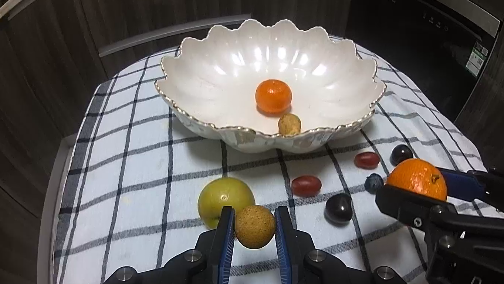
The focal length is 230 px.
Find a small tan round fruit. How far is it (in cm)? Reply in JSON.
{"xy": [255, 226], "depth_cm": 10.6}
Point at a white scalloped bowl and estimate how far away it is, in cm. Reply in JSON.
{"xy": [220, 66], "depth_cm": 33.8}
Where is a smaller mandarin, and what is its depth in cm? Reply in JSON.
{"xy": [274, 96], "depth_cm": 25.9}
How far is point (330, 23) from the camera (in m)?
0.802
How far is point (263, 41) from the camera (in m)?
0.355
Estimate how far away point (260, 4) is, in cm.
68.8
